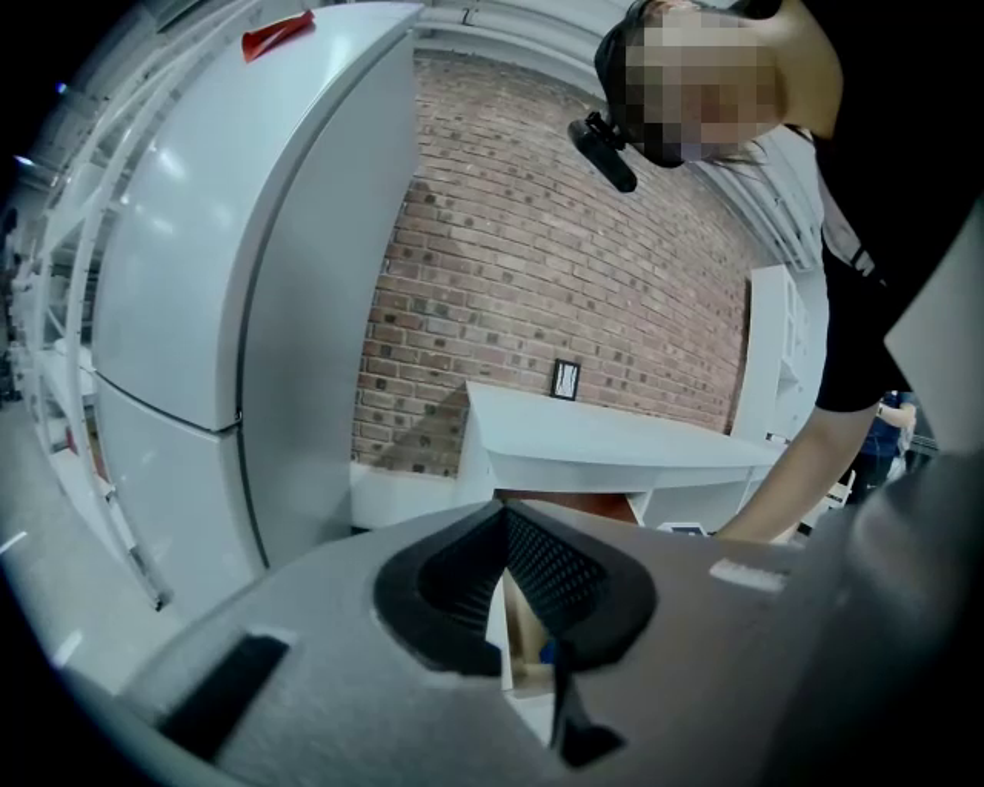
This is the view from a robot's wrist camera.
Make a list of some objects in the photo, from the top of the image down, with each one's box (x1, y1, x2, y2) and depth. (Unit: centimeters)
1. black picture frame: [549, 358, 581, 401], 89.1 cm
2. white cabinet: [454, 383, 780, 532], 30.1 cm

